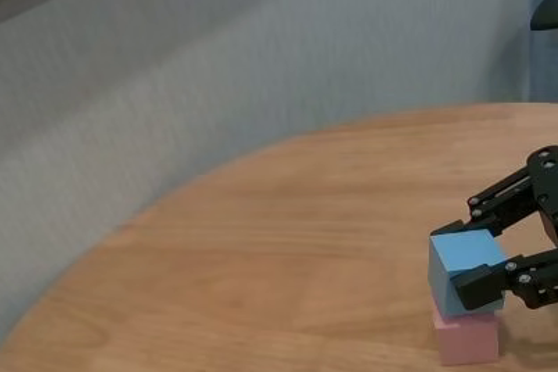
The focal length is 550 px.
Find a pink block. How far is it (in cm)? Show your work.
Position in the image: (467, 337)
Edges: (436, 334), (497, 334)
Apparent span = 497 - 436 = 61 px
Physical span ≈ 3.0 cm
Depth = focal length · physical span / apparent span = 550 · 3.0 / 61 = 27.0 cm
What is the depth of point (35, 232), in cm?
48.7
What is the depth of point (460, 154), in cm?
45.7
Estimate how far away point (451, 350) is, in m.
0.29
